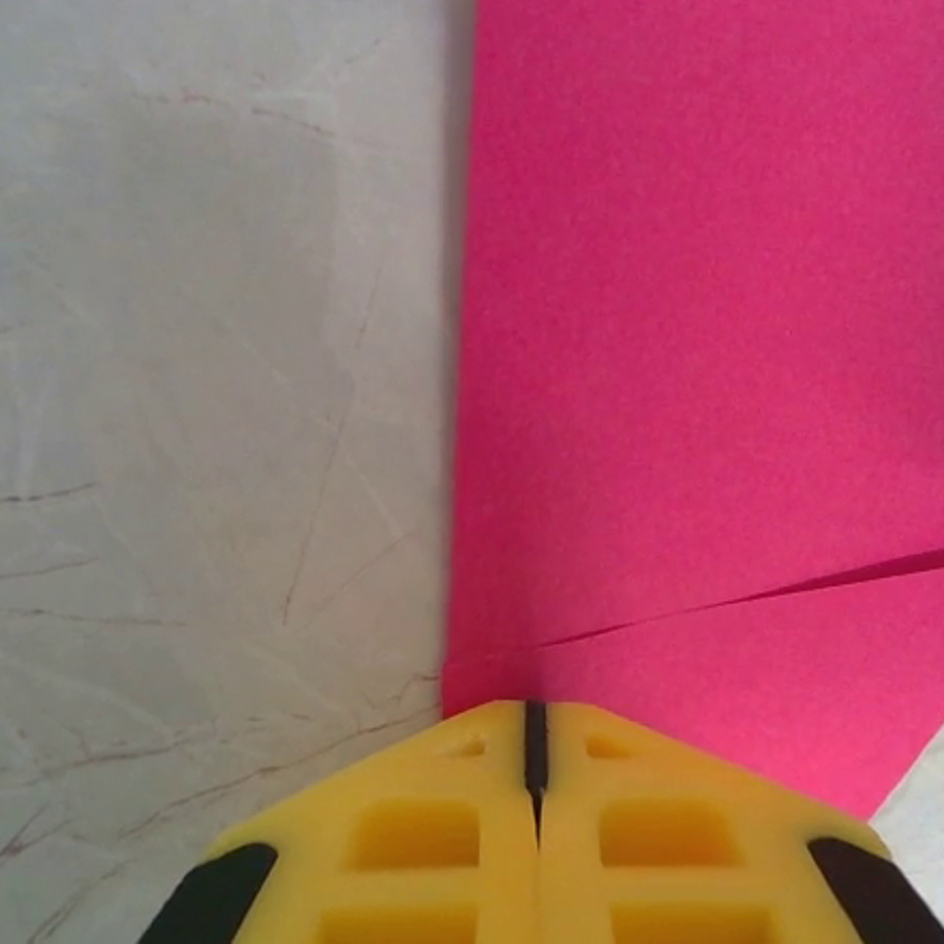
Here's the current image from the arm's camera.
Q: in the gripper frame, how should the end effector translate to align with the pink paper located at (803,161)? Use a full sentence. You point straight at the pink paper located at (803,161) after moving 29 millimetres right and 59 millimetres up.
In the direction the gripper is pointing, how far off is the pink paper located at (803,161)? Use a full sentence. The axial distance from the jaws to the pink paper located at (803,161) is 29 millimetres.
